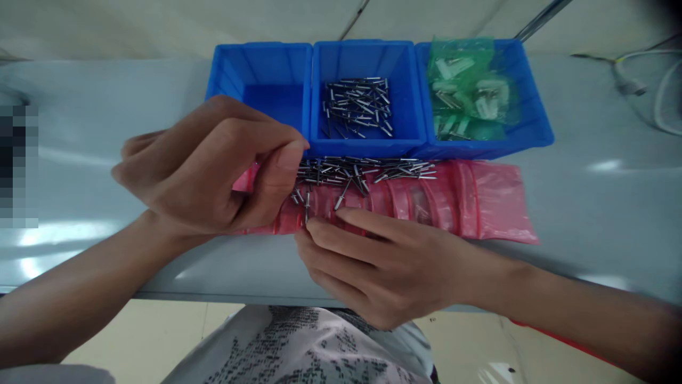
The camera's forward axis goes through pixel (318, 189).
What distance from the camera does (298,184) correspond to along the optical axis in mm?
173

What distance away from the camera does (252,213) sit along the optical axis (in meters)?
0.092

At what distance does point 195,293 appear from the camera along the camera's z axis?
0.554 ft

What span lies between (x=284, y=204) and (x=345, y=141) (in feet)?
0.304

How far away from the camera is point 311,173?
0.175 meters

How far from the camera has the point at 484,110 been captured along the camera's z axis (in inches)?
5.64

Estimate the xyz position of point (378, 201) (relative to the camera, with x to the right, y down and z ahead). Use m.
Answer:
(0.058, 0.015, 0.163)

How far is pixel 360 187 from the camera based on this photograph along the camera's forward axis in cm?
16.9

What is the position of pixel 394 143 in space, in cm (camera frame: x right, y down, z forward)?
(6.3, -5.2, 13.9)

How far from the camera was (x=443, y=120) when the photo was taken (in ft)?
0.524

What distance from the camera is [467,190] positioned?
15.9cm

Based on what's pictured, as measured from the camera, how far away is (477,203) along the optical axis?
0.157 meters

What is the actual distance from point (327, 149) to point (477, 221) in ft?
0.549

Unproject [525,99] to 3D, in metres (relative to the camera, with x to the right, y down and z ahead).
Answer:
(0.180, -0.104, 0.147)
